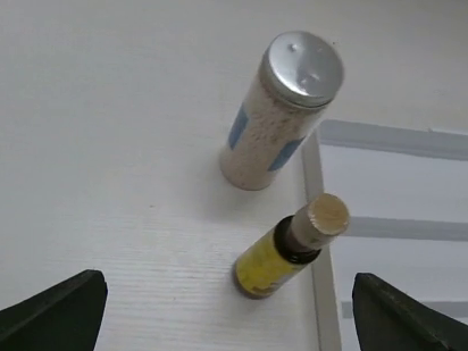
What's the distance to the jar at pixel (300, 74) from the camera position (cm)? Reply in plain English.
The jar at pixel (300, 74) appears at a camera distance of 30.5 cm.

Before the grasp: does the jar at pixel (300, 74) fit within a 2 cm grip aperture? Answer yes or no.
No.

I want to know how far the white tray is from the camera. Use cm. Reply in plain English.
The white tray lies at roughly 45.5 cm from the camera.

